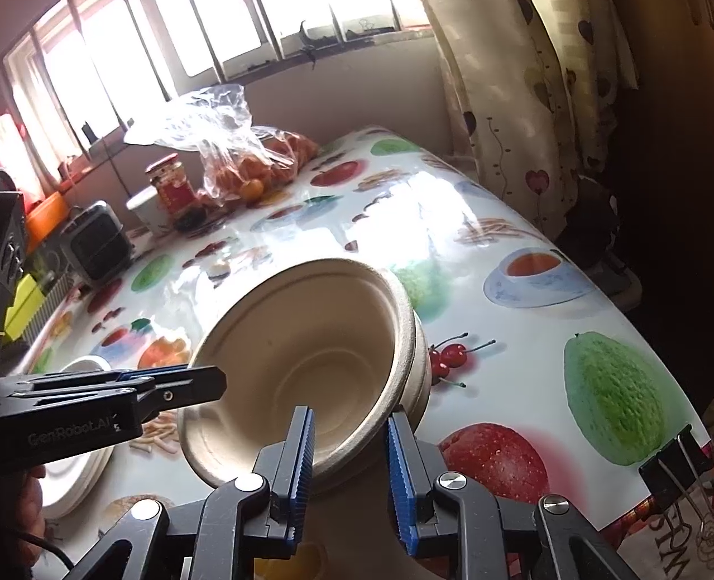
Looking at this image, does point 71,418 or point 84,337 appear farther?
point 84,337

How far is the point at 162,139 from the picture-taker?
0.531 m

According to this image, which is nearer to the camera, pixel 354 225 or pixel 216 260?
pixel 354 225

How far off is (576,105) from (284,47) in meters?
0.720

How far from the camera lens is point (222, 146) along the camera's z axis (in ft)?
1.768

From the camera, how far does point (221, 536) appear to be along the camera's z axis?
5.2 cm

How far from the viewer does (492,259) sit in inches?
10.63

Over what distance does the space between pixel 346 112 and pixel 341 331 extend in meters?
0.679

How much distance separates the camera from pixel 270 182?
0.541m

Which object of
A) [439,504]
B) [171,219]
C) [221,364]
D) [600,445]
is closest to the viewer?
[439,504]

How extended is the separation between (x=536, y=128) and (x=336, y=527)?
581 millimetres

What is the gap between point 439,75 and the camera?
2.254ft

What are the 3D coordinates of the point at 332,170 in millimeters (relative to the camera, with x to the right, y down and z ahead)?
(-39, -202, 555)

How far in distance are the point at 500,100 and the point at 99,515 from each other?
721 millimetres

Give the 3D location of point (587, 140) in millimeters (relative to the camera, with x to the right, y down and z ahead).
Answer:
(599, -408, 689)

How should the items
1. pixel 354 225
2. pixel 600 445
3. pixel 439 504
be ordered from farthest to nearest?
pixel 354 225 → pixel 600 445 → pixel 439 504

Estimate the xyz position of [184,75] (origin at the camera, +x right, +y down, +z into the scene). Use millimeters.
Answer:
(-420, -556, 662)

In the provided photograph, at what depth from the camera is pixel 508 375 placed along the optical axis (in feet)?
0.616

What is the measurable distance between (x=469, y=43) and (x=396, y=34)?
285 millimetres

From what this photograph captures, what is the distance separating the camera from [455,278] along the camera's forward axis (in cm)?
26.7

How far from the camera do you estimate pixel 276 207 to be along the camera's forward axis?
49.8 cm

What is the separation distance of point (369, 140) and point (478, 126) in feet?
0.663

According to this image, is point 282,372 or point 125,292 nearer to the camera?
point 282,372
